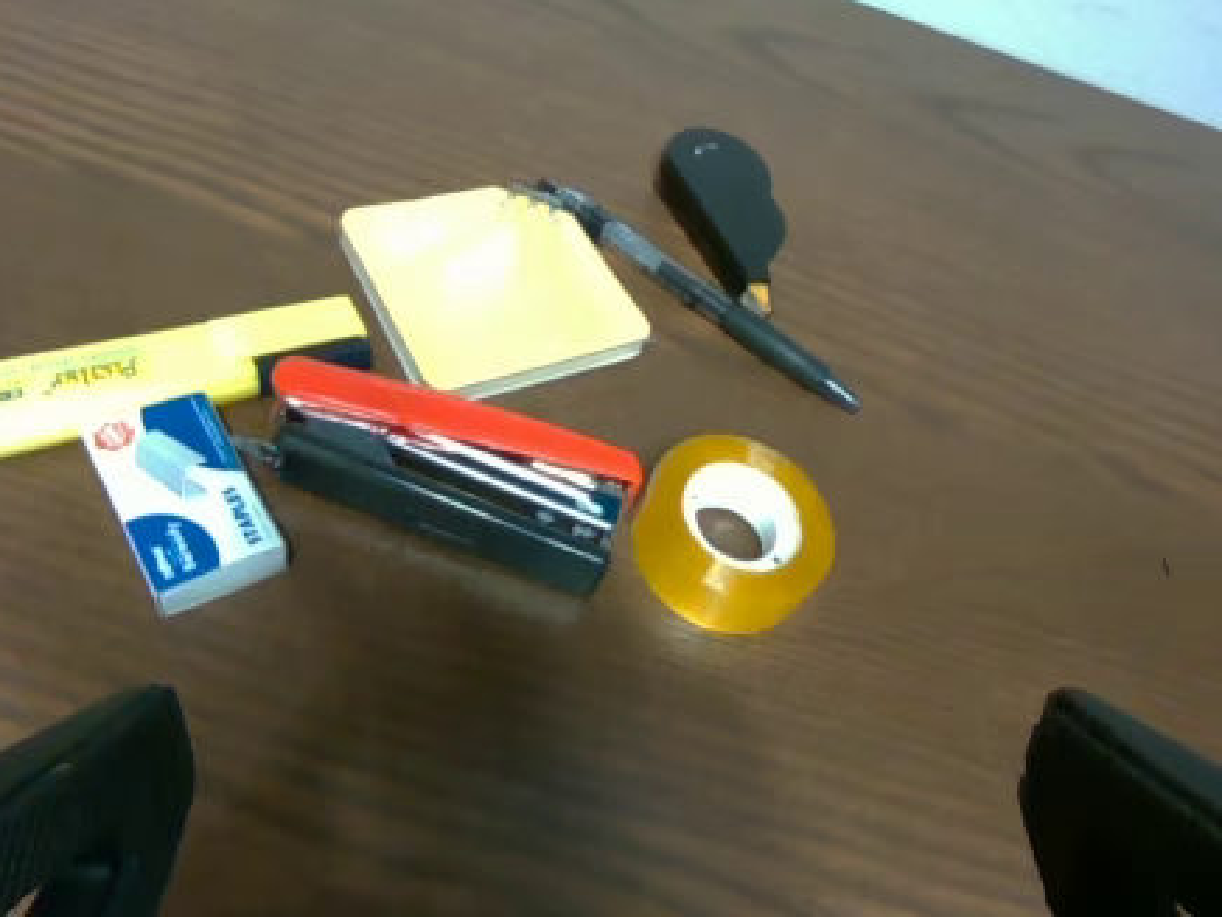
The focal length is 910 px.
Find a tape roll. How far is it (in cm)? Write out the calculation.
Location: (721, 472)
Endpoints: (661, 463), (800, 602)
Size in pixels = √((800 - 661)² + (602 - 463)²) = 197 px
Actual size ≈ 5.4 cm
Distance from the camera = focal length · actual size / size in pixels = 910 · 5.4 / 197 = 24.9 cm
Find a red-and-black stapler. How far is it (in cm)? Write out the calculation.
Location: (491, 480)
Endpoints: (277, 398), (615, 528)
Size in pixels = √((615 - 277)² + (528 - 398)²) = 362 px
Actual size ≈ 9.5 cm
Distance from the camera = focal length · actual size / size in pixels = 910 · 9.5 / 362 = 23.9 cm
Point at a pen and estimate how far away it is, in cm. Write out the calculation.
Location: (758, 337)
Endpoints: (540, 186), (859, 405)
Size in pixels = √((859 - 540)² + (405 - 186)²) = 387 px
Actual size ≈ 14.3 cm
Distance from the camera = focal length · actual size / size in pixels = 910 · 14.3 / 387 = 33.6 cm
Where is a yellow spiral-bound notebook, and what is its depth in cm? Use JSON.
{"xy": [503, 309], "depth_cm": 29.2}
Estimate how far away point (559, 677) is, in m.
0.230
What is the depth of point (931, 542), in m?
0.294
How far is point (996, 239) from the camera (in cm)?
42.5
